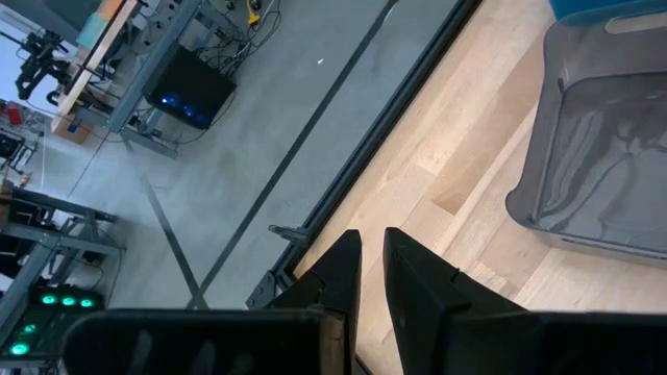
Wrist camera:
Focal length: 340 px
gap between jaw tips and the grey tray at (615, 156)?
Roughly 314 millimetres

